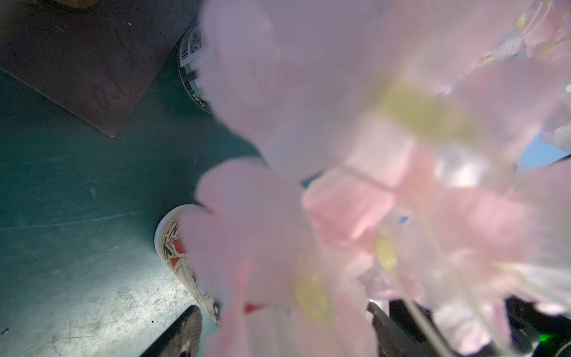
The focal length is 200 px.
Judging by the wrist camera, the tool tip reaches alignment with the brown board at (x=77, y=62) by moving up.
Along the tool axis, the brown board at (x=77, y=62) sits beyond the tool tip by 89 millimetres.
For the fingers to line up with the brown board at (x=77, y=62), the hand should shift 133 millimetres to the left.
